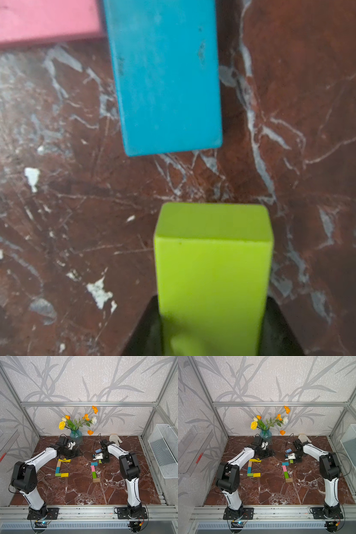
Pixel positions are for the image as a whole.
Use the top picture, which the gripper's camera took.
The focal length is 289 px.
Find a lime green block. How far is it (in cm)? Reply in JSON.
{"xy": [211, 284], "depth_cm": 7.7}
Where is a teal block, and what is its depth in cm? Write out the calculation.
Location: (160, 27)
Edge pixels: (106, 34), (216, 24)
Apparent size = sqrt((216 - 106)^2 + (34 - 24)^2) = 110 px
True size: about 3.0 cm
Depth = focal length * true size / apparent size = 289 * 3.0 / 110 = 7.9 cm
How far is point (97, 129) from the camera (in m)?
0.10
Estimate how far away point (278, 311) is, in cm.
8.3
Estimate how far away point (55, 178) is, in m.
0.10
